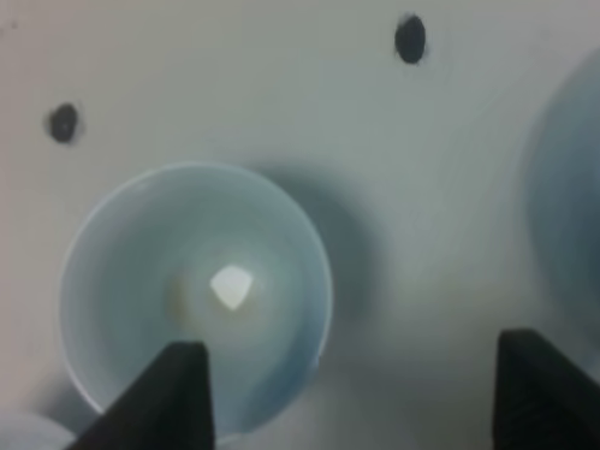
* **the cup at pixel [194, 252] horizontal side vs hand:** left
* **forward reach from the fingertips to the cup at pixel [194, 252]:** 5.7 centimetres
